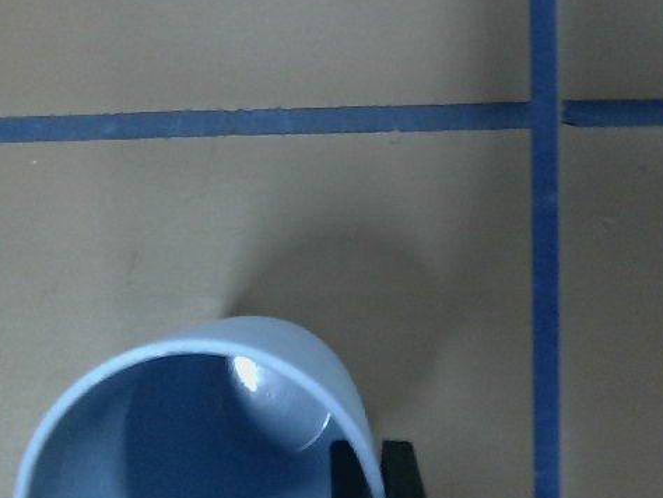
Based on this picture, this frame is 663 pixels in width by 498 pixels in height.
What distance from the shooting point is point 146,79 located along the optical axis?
0.807ft

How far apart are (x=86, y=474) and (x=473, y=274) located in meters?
0.147

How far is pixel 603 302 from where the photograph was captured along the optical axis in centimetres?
24.3

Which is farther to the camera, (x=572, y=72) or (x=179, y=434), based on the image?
(x=572, y=72)

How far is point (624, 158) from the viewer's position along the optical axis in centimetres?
24.0

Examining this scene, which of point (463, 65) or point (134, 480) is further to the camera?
point (463, 65)

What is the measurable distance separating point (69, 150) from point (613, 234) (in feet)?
0.685

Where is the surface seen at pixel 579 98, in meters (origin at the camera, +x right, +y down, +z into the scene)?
(0.092, -0.056, 0.240)

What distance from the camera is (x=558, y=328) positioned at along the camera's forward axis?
0.799ft

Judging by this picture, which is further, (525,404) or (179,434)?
(525,404)

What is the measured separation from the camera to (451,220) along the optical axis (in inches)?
9.59

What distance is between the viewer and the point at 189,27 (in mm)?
245

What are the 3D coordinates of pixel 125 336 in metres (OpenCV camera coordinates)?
(-0.080, 0.034, 0.250)

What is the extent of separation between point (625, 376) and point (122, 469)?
0.591 ft

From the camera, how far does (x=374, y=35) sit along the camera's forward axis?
9.54 inches

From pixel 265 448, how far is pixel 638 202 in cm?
16.6

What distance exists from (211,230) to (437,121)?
0.095 meters

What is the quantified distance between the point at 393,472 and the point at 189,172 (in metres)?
0.148

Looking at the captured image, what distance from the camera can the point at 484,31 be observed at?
0.241 meters

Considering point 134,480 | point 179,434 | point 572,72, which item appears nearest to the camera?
point 134,480

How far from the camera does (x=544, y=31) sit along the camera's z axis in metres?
0.240

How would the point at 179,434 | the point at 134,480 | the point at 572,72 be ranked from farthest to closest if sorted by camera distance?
the point at 572,72, the point at 179,434, the point at 134,480

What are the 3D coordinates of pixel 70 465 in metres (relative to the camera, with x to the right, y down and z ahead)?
(-0.069, 0.057, 0.171)
